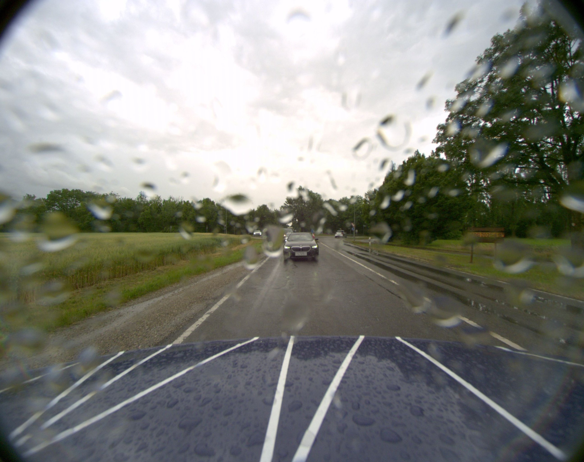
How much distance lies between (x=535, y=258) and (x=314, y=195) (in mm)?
39189

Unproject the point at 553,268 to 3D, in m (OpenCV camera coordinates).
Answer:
(11.55, 1.54, 9.12)

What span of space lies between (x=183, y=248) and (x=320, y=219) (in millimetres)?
40816

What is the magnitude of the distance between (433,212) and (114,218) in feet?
276

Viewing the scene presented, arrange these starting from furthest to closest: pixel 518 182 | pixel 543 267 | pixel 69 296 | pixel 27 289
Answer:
1. pixel 518 182
2. pixel 543 267
3. pixel 69 296
4. pixel 27 289

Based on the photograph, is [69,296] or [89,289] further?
[89,289]

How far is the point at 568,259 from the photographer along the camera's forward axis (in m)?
11.2

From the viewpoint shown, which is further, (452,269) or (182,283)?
(452,269)

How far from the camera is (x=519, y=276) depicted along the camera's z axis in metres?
7.77

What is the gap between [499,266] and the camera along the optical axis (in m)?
9.79

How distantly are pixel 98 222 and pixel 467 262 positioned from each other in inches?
3491

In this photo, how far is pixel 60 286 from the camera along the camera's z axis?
613cm

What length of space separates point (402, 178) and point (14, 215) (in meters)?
119

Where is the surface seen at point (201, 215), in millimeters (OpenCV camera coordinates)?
(-28557, -5591, 63813)

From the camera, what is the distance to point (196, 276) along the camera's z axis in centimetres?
774

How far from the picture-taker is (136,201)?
221 feet

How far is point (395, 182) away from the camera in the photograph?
2356 centimetres

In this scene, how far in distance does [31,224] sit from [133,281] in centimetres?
10546

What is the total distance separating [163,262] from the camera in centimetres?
1051

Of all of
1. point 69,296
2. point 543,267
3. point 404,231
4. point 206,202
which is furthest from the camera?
point 206,202

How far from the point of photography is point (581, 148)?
1189cm

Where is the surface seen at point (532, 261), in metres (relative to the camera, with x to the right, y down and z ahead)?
(14.16, 1.67, 12.12)

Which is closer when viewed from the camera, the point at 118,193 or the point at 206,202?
the point at 206,202
